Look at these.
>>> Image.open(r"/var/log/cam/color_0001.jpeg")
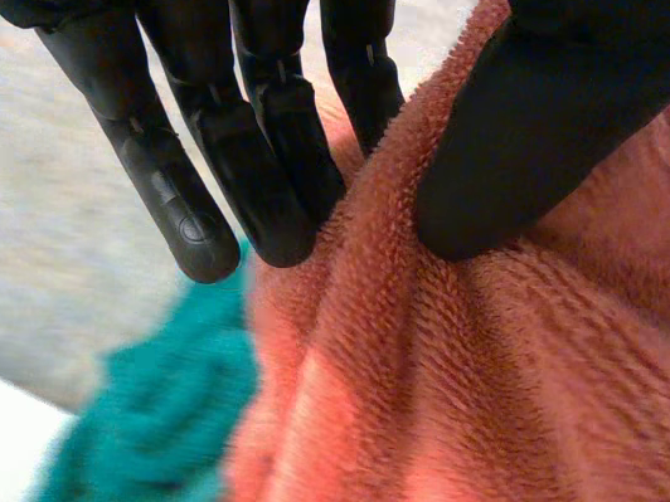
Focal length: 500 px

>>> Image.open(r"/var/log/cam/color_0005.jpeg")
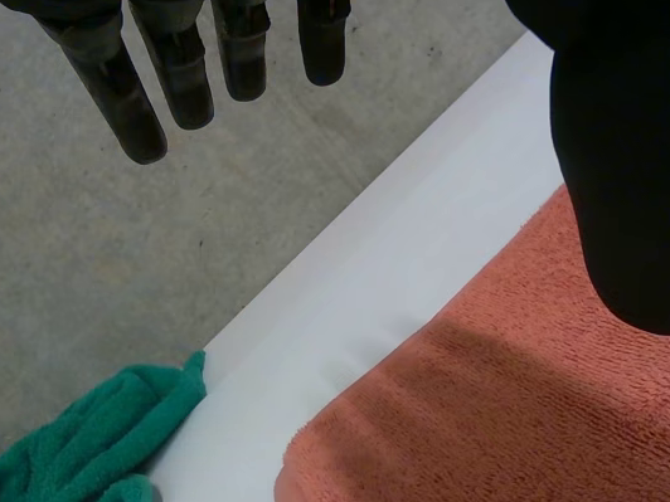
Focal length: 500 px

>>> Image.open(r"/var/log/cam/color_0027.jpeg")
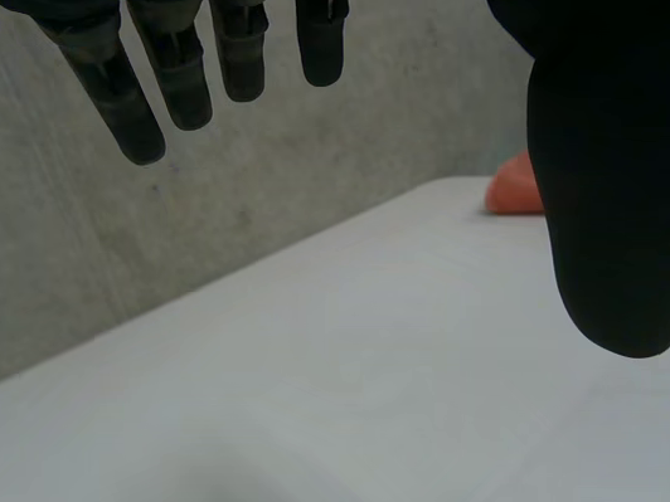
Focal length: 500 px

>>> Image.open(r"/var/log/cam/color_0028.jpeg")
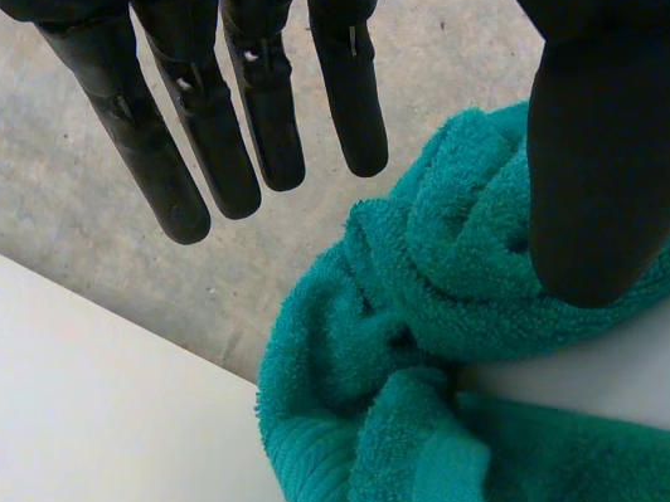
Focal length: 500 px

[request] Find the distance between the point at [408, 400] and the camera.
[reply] approximately 16.8 cm
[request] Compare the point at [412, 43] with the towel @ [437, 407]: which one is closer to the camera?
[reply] the towel @ [437, 407]
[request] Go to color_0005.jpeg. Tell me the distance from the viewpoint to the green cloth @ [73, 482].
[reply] approximately 36.1 cm
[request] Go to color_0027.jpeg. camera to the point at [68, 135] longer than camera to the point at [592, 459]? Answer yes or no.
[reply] yes
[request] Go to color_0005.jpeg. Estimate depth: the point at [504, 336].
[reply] approximately 23.4 cm
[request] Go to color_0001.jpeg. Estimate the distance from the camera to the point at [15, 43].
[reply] approximately 42.1 cm
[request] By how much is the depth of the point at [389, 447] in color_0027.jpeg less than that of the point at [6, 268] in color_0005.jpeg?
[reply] 26.2 cm
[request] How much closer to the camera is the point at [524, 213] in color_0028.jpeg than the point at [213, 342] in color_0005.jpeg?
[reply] 46.7 cm
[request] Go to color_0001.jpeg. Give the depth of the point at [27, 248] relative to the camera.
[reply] approximately 43.5 cm
